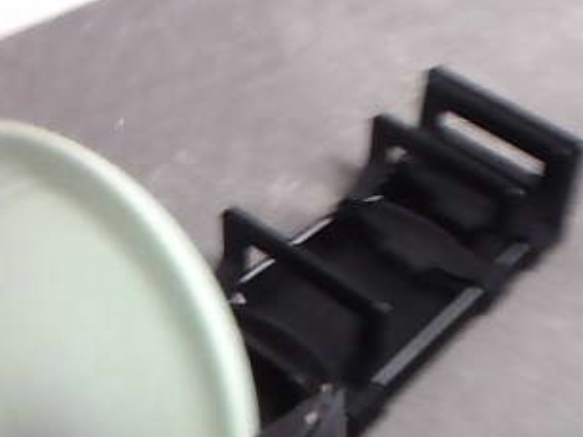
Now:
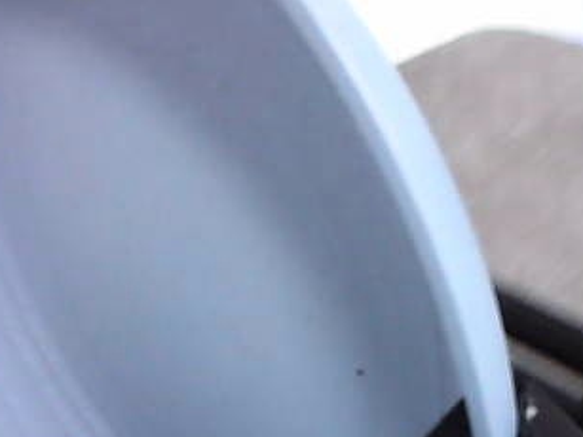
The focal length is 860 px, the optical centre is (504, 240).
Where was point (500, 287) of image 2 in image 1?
[482, 90]
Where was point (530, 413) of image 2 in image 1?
on the gripper
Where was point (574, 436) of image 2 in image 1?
on the gripper
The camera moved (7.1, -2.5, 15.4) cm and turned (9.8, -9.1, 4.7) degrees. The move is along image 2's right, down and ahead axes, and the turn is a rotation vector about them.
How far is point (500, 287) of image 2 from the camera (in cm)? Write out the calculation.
In image 1: (482, 90)
Lens distortion: small
With the camera's turn undone = (482, 90) rotated by (-9.8, 9.1, -4.7) degrees = (613, 235)
Shift in x = 613 − 500 = 113 px
Pixels from centre = 613 − 504 = 109 px
Depth = (focal length × move right − pixels from centre × move ahead) ÷ shift = (860 × 7.1 − 109 × 15.4) ÷ 113 = (6106 − 1678.6) ÷ 113 = 4427.4 ÷ 113 = 39.2 cm
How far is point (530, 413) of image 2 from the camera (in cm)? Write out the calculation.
In image 1: it moves with the camera, so can't triangulate
Depth ≈ 11.8 cm
